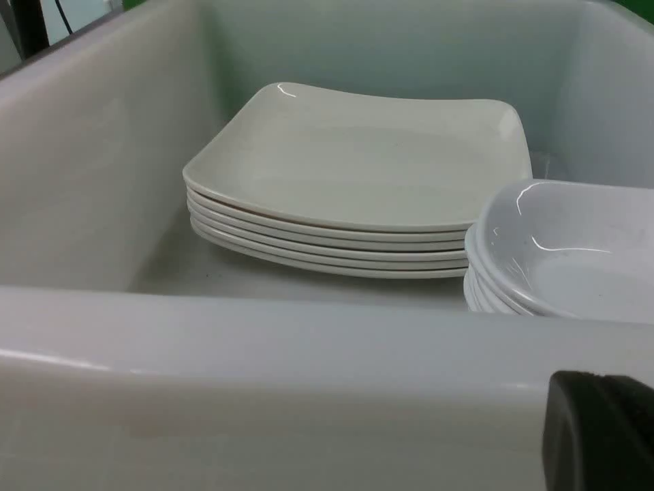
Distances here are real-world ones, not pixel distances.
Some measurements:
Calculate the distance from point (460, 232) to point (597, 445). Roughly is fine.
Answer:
Approximately 0.28 m
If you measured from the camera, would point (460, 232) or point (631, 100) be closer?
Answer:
Point (460, 232)
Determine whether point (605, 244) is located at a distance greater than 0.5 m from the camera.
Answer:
No
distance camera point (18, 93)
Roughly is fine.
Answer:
Approximately 0.31 m
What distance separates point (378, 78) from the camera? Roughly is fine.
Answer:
Approximately 0.59 m
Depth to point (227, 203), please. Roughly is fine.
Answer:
Approximately 0.39 m
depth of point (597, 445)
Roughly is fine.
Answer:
Approximately 0.09 m
